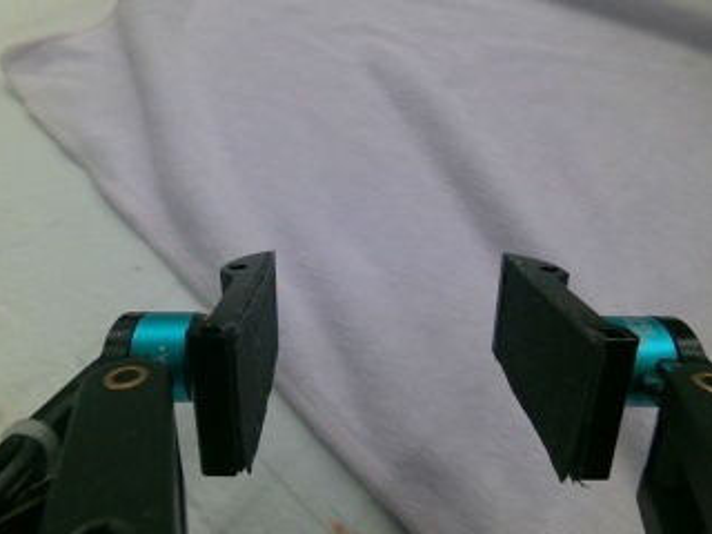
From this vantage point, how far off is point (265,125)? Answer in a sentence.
The picture puts point (265,125) at a depth of 22.0 centimeters.
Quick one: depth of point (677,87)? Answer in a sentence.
In camera coordinates, point (677,87) has a depth of 25.9 centimeters.
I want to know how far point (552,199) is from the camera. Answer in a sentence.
Point (552,199) has a depth from the camera of 20.4 centimeters.
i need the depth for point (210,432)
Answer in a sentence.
Looking through the camera, point (210,432) is about 7.4 centimeters away.
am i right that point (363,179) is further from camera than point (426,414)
yes
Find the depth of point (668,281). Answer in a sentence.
From the lens, point (668,281) is about 18.3 centimeters away.
